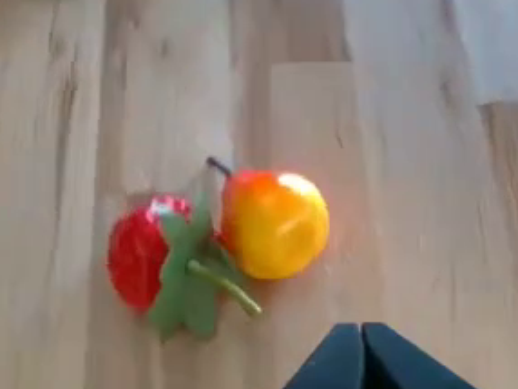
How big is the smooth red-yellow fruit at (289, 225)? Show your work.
True size ≈ 3.0 cm
Edges: (221, 225), (328, 225)
Size in pixels = 328 - 221 = 107 px
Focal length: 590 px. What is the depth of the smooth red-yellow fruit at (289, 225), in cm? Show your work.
Depth = focal length × true size / size in pixels = 590 × 3.0 / 107 = 16.5 cm
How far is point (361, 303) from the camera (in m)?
0.179
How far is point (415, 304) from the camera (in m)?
0.180
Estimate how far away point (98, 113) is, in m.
0.195
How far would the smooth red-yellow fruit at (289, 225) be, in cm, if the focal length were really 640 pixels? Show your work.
Depth = focal length × true size / size in pixels = 640 × 3.0 / 107 = 17.9 cm
